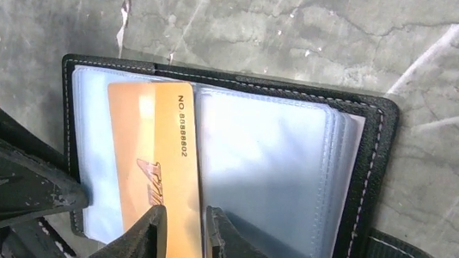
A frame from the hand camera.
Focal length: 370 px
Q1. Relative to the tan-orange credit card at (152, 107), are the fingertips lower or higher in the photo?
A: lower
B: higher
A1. A

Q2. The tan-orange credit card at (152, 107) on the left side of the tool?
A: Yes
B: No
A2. A

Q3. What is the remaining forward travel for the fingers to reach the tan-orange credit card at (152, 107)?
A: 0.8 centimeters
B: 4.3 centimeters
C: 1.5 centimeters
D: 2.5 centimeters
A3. B

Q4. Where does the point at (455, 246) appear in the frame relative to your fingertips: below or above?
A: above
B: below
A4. B

